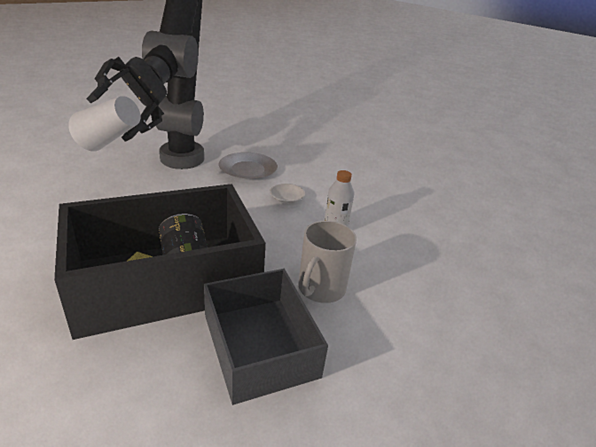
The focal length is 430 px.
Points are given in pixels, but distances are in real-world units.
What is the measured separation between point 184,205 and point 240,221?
0.125 metres

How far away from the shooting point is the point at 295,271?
817mm

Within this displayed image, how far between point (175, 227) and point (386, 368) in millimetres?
403

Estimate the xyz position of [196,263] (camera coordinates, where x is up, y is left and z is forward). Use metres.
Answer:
(-0.062, 0.155, 0.652)

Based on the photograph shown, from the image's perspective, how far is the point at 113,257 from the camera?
2.621 feet

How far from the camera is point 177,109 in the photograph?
1.048 metres

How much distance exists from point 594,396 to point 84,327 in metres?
0.767

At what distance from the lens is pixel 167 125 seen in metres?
1.066

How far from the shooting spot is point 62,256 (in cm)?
61.3

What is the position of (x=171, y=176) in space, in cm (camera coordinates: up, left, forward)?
(11.7, 31.8, 107.8)

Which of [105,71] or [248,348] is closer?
[248,348]

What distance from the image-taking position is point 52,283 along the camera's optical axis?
2.407 feet

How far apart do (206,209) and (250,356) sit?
0.310 metres

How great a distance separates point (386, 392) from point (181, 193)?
0.483 m

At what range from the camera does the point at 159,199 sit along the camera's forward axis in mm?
775

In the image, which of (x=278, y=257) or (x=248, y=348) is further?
(x=278, y=257)

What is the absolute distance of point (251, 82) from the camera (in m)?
1.814

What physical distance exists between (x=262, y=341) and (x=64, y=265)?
30.7 centimetres

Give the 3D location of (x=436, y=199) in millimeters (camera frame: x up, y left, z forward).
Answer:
(63, -357, 1106)

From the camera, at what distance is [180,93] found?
1046mm
